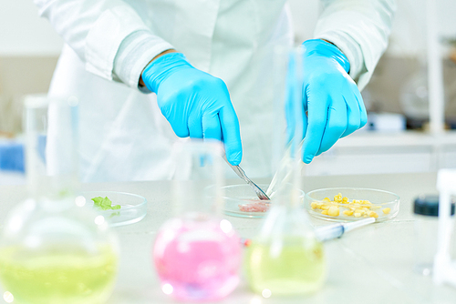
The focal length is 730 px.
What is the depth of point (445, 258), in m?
0.66
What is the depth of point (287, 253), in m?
0.60
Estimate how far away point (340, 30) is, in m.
1.09
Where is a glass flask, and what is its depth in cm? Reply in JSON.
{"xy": [286, 215], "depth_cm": 61.6}
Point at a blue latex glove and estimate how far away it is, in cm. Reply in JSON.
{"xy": [327, 98], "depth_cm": 94.0}
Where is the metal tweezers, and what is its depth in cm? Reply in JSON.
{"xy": [247, 180], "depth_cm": 88.6}
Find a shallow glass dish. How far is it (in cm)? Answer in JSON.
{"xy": [357, 207], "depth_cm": 82.0}
